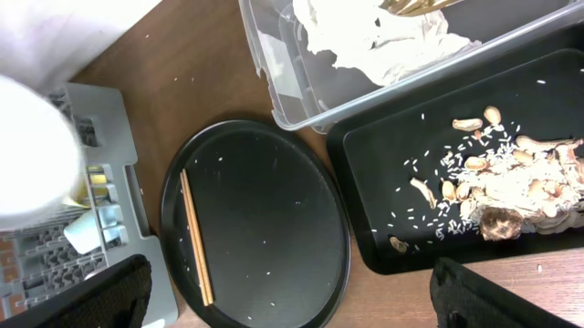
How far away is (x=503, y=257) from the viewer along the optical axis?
0.29m

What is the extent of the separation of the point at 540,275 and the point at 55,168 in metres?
0.56

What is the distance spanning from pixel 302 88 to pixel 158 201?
0.37 m

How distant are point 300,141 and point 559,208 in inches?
11.40

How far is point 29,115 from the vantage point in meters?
0.33

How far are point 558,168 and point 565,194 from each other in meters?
0.03

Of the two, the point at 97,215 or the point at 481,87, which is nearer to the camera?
the point at 481,87

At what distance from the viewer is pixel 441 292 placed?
0.09m

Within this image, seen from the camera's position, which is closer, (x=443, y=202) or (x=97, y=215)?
(x=443, y=202)

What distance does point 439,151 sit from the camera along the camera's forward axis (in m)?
0.34

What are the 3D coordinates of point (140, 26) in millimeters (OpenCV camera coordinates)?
(-296, -271, 582)

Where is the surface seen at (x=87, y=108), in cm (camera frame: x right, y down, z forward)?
(-37.8, -10.2, 54.9)

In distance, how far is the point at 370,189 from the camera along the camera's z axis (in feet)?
1.25

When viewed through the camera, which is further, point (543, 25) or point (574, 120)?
point (574, 120)

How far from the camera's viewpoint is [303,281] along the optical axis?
430 millimetres

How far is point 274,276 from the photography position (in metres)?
0.45

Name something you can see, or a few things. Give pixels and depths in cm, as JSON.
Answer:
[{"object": "light blue cup", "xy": [82, 231], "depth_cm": 51.6}]

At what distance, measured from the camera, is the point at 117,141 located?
1.888 feet
